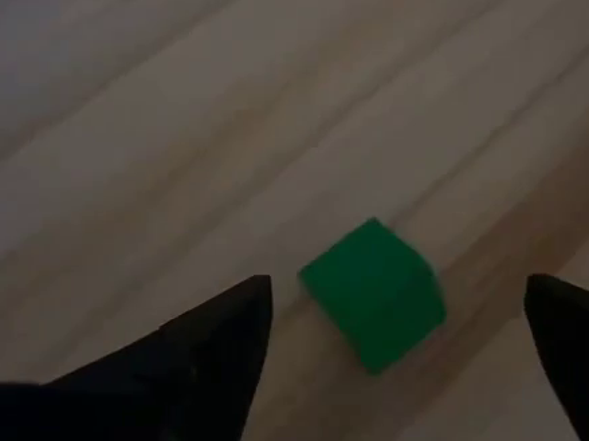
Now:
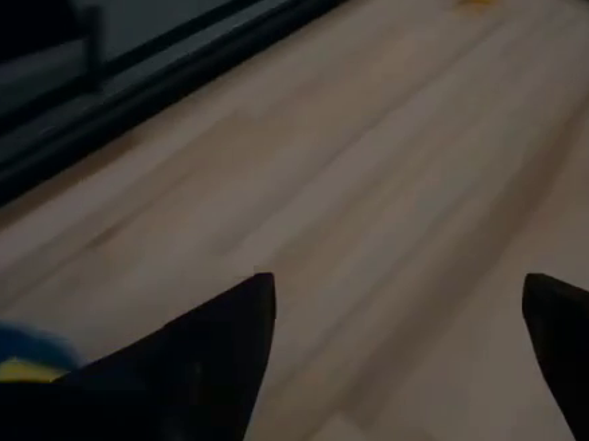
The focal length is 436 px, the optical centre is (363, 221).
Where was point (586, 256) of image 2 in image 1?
out of view
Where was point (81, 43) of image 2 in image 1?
out of view
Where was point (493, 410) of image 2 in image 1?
out of view
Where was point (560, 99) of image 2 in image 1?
out of view
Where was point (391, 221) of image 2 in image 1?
[251, 235]
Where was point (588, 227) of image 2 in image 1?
out of view
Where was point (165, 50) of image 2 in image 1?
out of view
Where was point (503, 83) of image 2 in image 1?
out of view
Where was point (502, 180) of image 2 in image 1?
[538, 150]
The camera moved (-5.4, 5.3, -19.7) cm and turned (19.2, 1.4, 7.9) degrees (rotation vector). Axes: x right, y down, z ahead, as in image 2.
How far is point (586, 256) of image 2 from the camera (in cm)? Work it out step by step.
Same point in image 1: out of view, so can't triangulate
Depth by eye: about 32.9 cm
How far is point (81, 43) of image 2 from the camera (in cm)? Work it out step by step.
Same point in image 1: out of view, so can't triangulate
Depth by eye: about 146.6 cm
